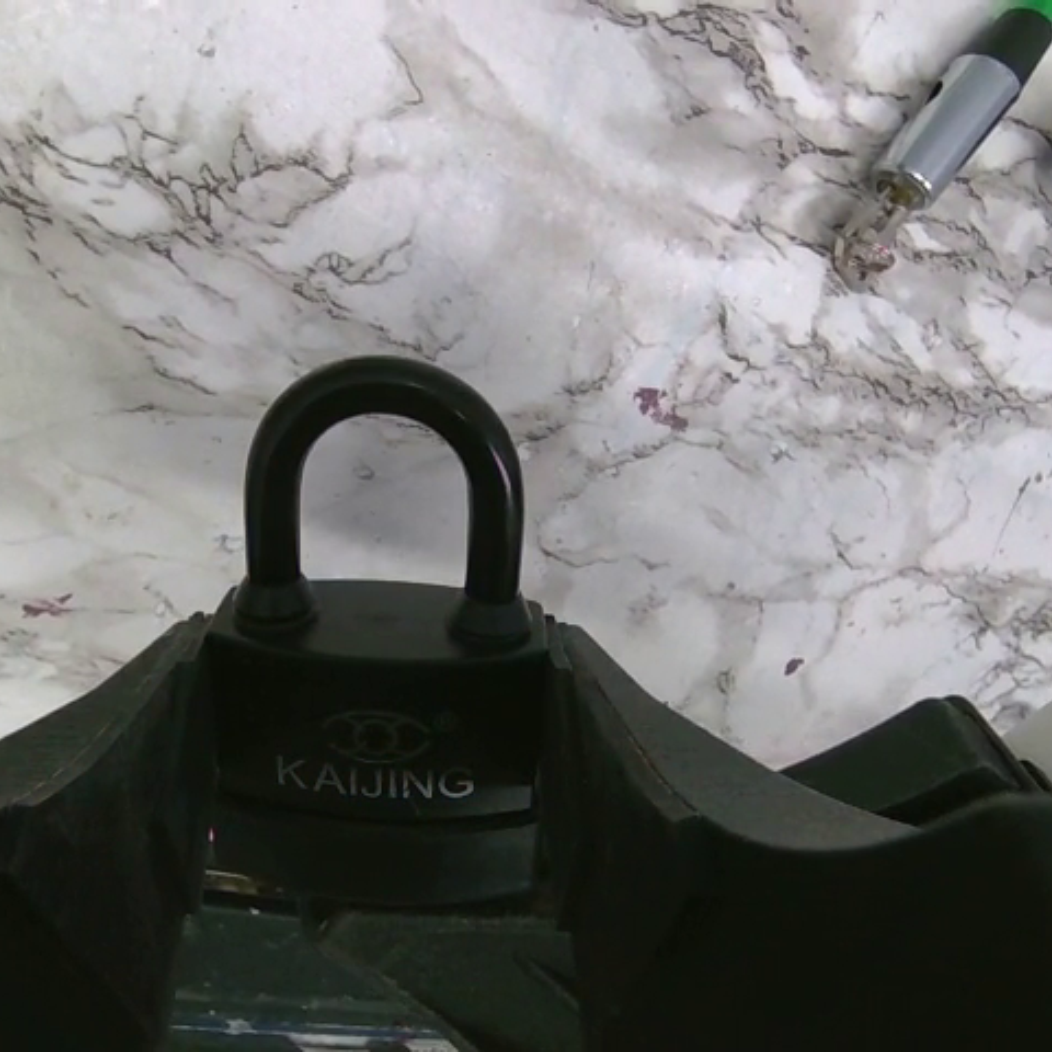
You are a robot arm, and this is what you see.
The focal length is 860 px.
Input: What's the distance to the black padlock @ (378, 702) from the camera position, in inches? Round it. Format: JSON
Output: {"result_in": 5}
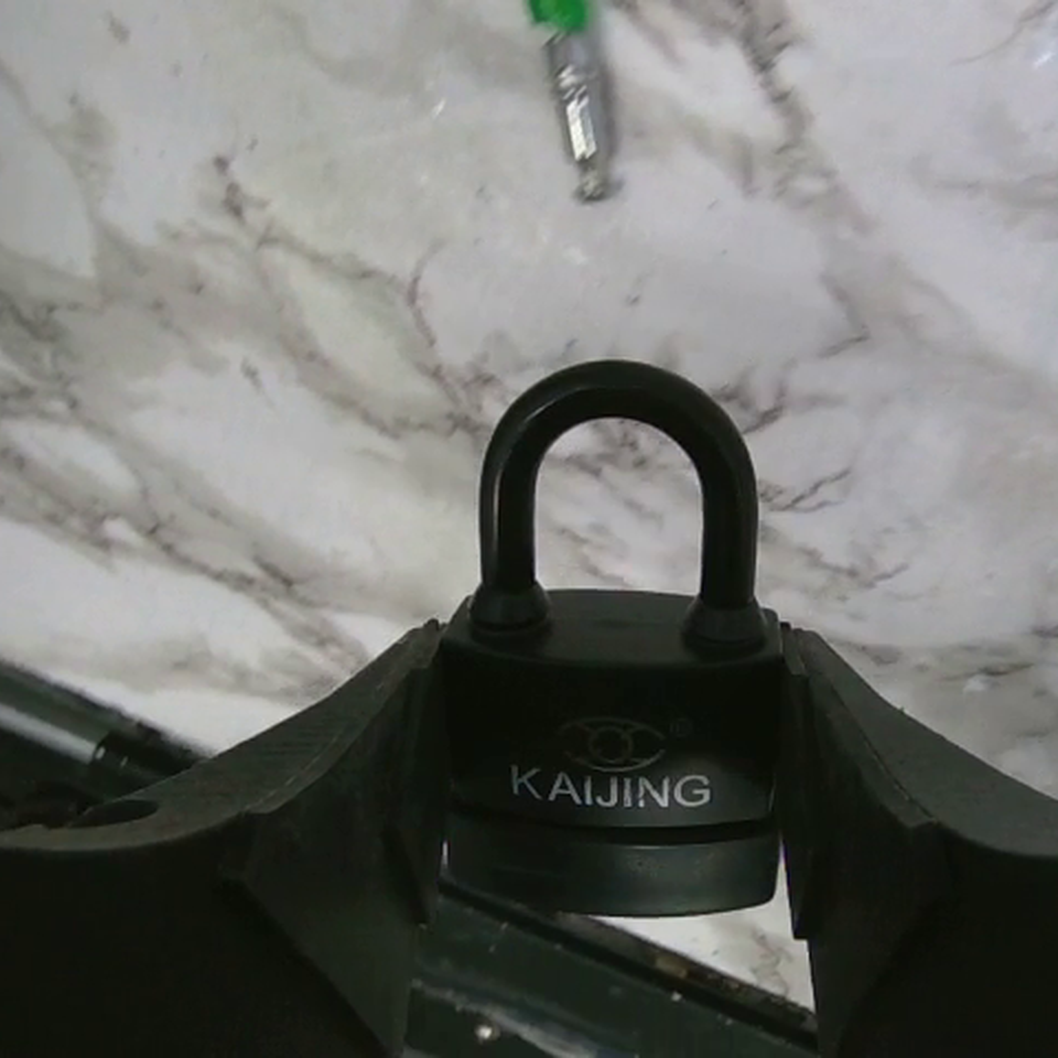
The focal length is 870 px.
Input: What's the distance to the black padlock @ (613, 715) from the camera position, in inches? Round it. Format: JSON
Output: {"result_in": 5}
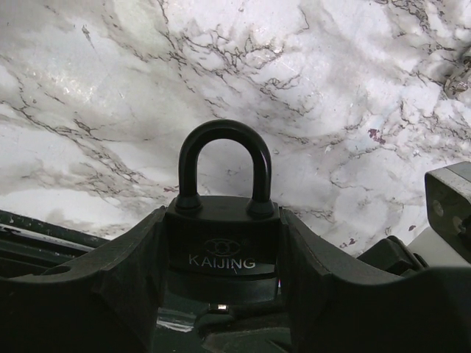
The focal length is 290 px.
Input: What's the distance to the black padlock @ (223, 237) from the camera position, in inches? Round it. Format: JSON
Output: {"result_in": 5}
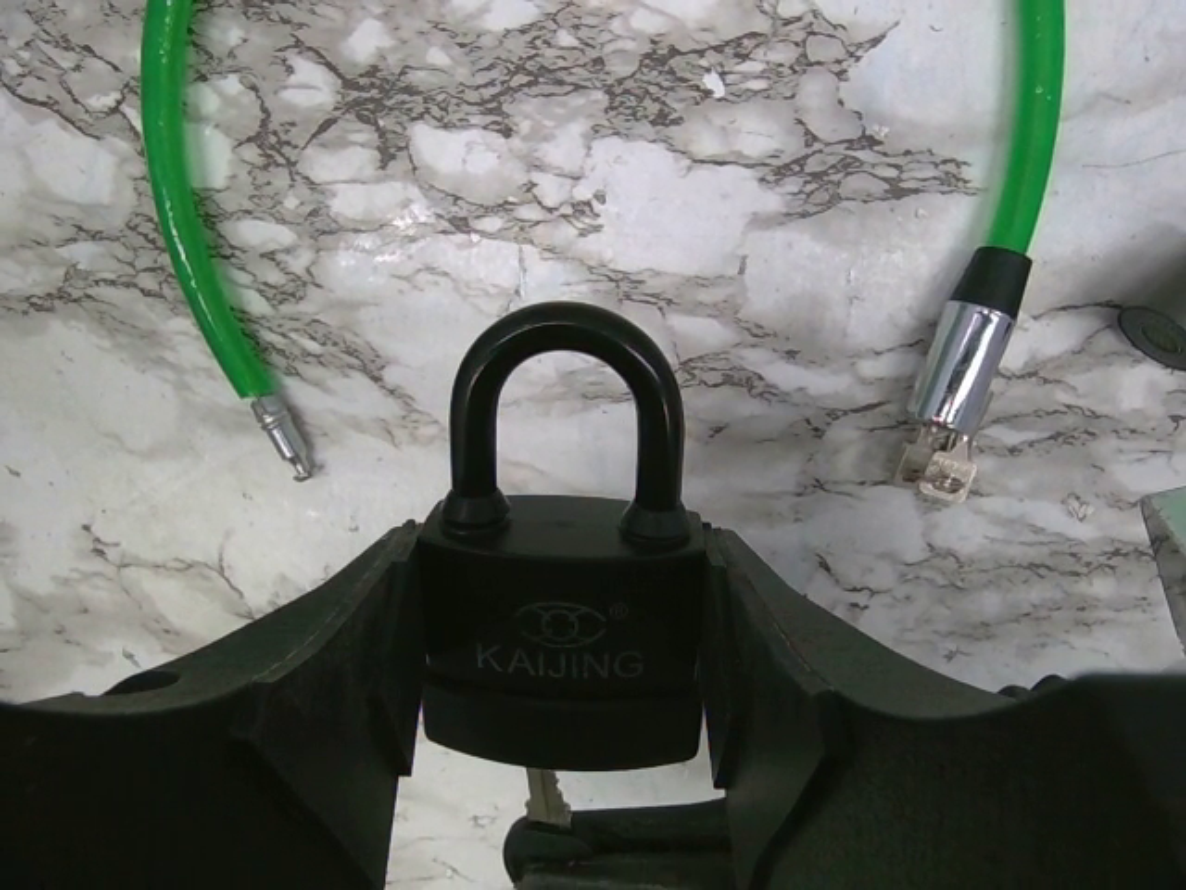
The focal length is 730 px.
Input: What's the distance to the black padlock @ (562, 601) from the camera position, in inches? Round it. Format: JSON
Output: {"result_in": 5}
